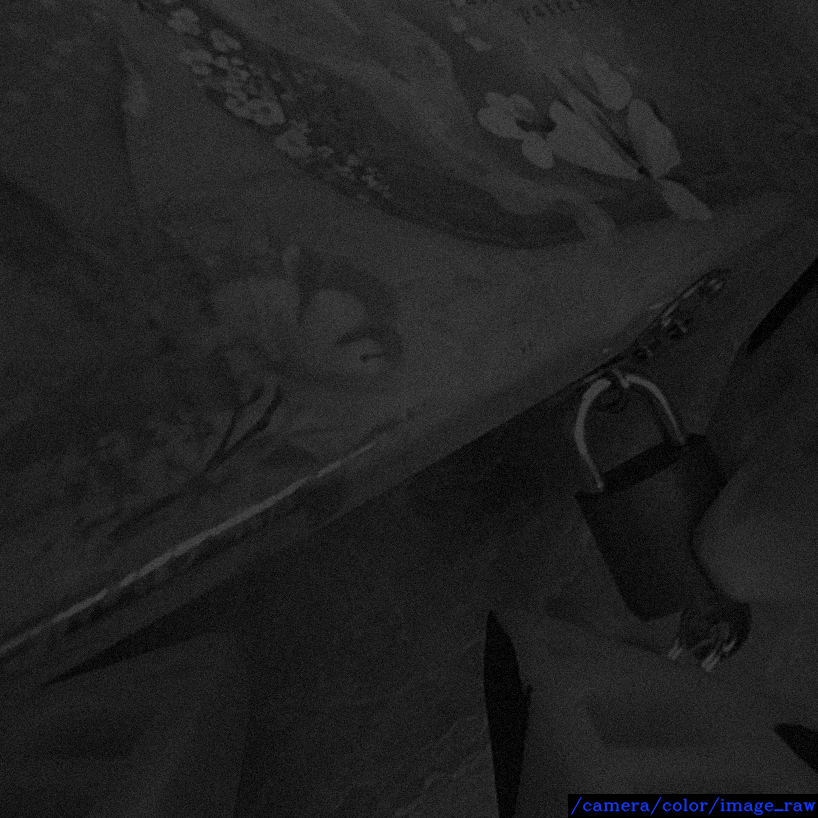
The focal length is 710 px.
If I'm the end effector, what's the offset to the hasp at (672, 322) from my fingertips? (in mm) 44 millimetres right / 36 millimetres up / 28 millimetres forward
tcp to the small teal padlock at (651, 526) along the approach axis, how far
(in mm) 29 millimetres
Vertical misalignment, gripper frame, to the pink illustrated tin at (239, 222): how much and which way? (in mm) 56 millimetres up
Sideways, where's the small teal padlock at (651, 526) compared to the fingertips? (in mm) 48 millimetres right
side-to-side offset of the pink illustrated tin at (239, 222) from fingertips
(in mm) 13 millimetres left
